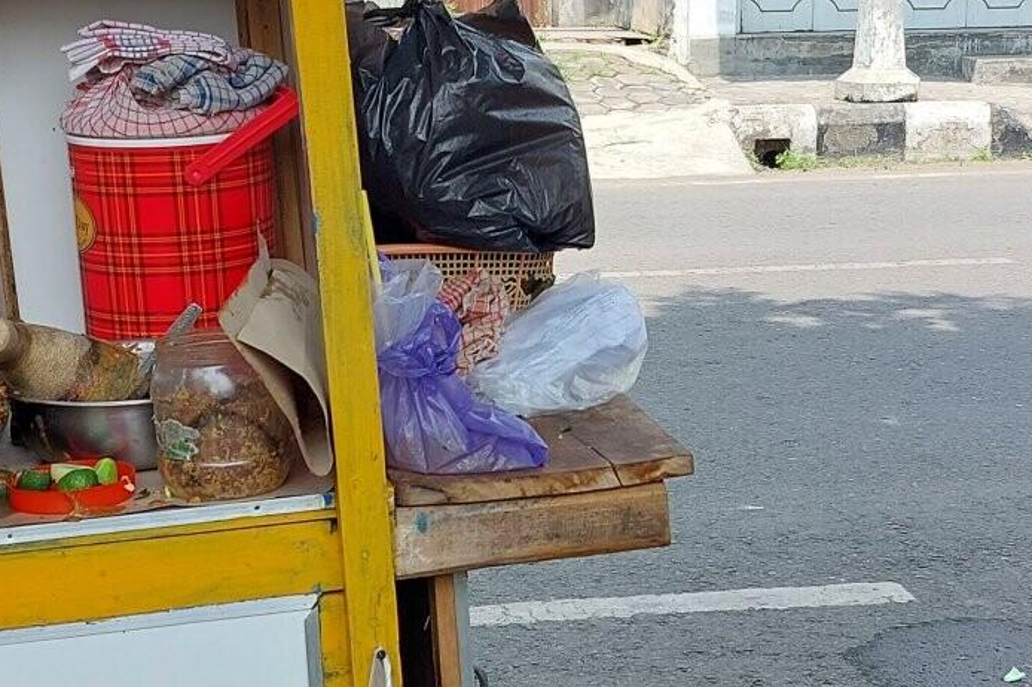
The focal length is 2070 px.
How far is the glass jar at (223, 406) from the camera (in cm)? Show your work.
Opposite edges: (200, 307), (200, 503)
True span ≈ 22.0 cm
Apparent span = 503 - 307 = 196 px
Distance = focal length * true span / apparent span = 2070 * 22.0 / 196 = 232.3 cm
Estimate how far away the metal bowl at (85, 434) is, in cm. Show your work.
Opposite edges: (12, 432), (154, 428)
True span ≈ 17.1 cm
Apparent span = sqrt((154 - 12)^2 + (432 - 428)^2) = 142 px
Distance = focal length * true span / apparent span = 2070 * 17.1 / 142 = 249.3 cm
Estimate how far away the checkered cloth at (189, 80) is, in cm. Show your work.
Opposite edges: (67, 73), (289, 73)
True span ≈ 27.3 cm
Apparent span = 289 - 67 = 222 px
Distance = focal length * true span / apparent span = 2070 * 27.3 / 222 = 254.6 cm
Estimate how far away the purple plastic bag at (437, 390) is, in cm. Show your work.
Opposite edges: (428, 263), (428, 476)
True span ≈ 24.2 cm
Apparent span = 476 - 263 = 213 px
Distance = focal length * true span / apparent span = 2070 * 24.2 / 213 = 235.2 cm
